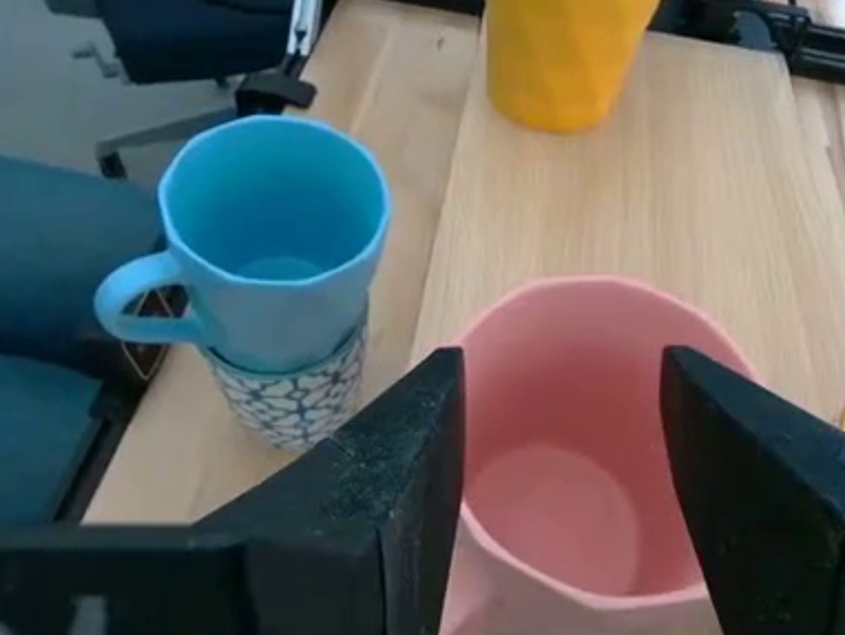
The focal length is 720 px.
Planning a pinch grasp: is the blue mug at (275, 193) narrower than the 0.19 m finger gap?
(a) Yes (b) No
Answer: (a) Yes
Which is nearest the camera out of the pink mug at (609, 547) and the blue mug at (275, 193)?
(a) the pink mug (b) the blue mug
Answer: (a) the pink mug
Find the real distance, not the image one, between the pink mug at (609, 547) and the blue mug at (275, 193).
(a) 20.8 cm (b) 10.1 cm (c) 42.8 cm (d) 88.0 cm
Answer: (a) 20.8 cm
